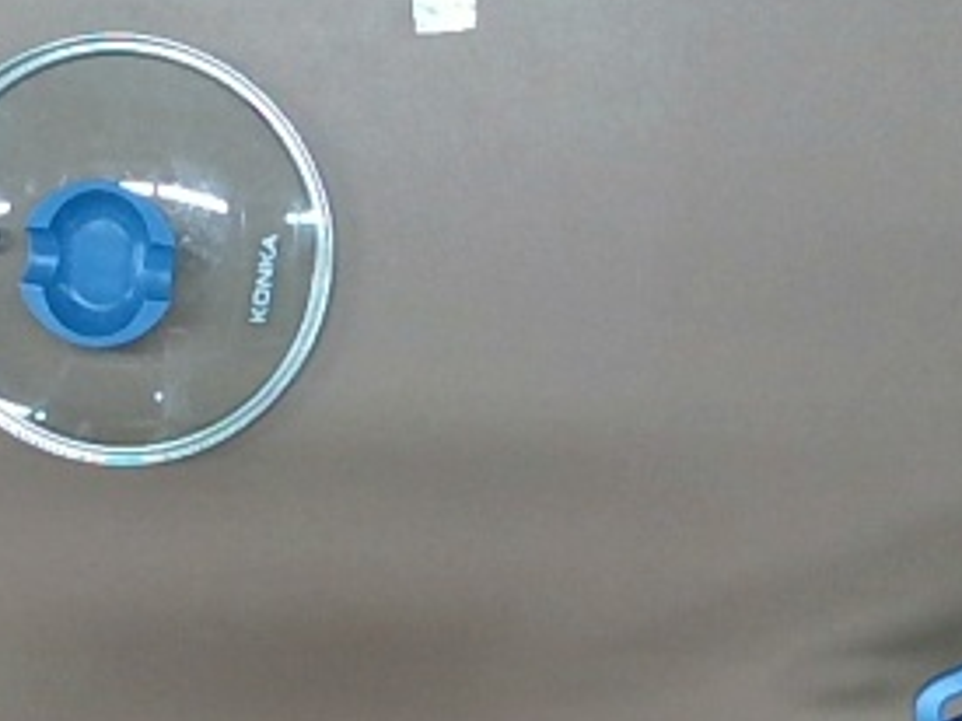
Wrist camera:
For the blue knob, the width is 0.053 m.
